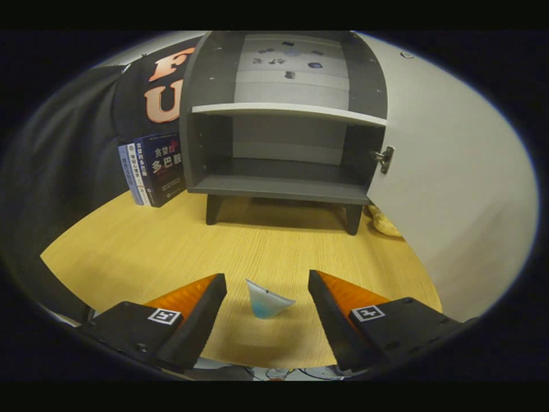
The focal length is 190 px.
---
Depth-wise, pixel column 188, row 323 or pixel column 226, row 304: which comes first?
Pixel column 188, row 323.
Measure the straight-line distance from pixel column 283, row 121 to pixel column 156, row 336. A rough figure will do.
61 centimeters.
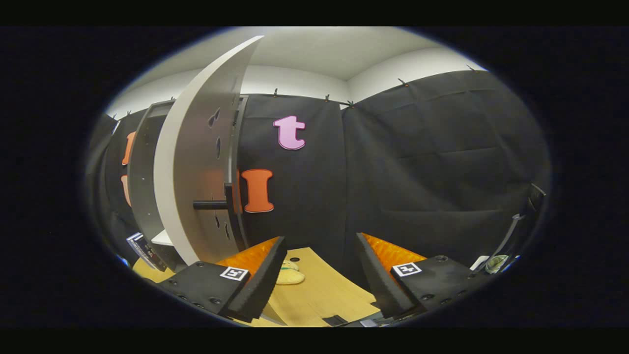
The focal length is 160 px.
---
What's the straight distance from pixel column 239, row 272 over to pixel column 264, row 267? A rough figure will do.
2 centimeters.
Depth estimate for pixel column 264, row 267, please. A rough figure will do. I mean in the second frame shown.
9 centimeters.
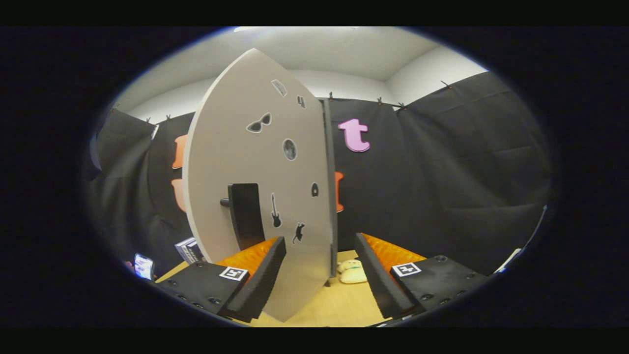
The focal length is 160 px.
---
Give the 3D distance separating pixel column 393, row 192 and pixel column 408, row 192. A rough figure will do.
12 centimeters.
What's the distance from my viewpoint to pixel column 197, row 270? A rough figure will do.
6 centimeters.
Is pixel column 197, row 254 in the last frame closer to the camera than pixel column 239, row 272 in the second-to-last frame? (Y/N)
N.
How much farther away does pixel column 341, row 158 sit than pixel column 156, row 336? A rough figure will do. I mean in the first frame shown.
53 centimeters.
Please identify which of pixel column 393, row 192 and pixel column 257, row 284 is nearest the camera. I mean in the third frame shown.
Pixel column 257, row 284.
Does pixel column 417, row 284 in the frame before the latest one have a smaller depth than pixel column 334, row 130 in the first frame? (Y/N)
Y.
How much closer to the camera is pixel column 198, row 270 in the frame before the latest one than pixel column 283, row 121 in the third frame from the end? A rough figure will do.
47 centimeters.
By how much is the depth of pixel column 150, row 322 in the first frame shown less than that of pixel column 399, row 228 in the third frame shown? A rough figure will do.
92 centimeters.
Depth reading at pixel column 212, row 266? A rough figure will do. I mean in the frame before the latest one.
7 centimeters.
